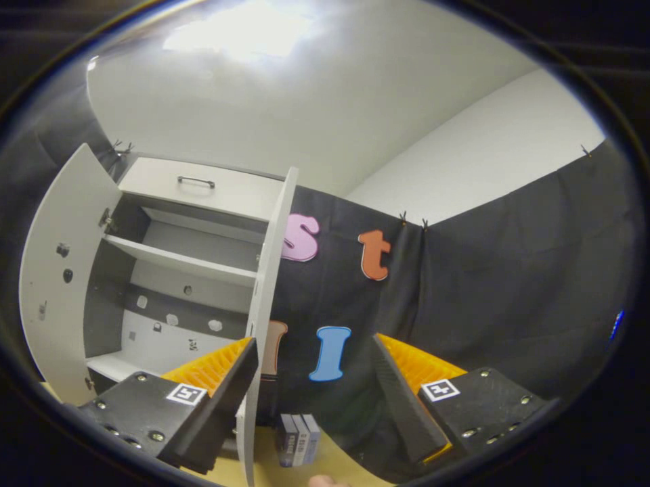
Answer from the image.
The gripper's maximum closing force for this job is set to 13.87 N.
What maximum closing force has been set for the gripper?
The maximum closing force is set to 13.87 N.

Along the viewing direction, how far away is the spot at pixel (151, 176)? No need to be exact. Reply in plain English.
Around 47 cm.

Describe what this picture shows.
A two-fingered gripper faces an open white cabinet beside a dark curtain with colourful letters on it.

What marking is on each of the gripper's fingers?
Each one has a small square black-and-white tag on it.

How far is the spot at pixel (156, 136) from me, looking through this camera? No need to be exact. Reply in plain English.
Depth: 167 cm.

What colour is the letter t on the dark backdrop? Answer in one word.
Orange

